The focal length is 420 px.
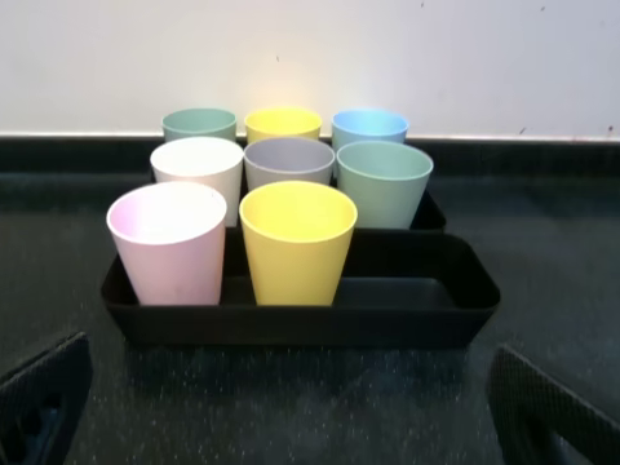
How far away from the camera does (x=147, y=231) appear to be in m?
0.274

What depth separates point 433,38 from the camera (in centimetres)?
44.3

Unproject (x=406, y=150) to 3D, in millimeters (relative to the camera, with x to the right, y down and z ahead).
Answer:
(80, -69, 363)

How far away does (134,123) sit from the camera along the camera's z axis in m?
0.456

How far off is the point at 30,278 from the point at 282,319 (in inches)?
8.78

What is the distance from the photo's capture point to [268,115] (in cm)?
43.1

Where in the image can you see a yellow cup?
(299, 239)

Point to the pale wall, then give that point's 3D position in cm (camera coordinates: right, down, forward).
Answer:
(277, 65), at (-3.5, -17.6, 43.9)

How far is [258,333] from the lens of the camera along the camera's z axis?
0.881 feet

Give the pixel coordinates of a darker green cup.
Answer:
[200,124]

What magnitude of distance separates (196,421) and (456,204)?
350 millimetres

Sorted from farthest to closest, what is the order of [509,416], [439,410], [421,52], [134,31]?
[421,52]
[134,31]
[439,410]
[509,416]

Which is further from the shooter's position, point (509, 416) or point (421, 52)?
point (421, 52)

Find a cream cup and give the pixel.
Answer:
(196,169)

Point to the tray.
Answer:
[302, 324]

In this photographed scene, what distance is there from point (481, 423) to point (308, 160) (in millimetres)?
227

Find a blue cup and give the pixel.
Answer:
[370, 128]

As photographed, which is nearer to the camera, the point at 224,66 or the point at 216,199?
the point at 216,199

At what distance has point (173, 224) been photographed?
0.283 m

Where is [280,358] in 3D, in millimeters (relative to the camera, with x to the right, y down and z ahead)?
(-20, 84, 277)

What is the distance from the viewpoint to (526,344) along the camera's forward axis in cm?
30.7

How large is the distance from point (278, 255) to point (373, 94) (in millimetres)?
289

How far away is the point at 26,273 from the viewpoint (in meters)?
0.327
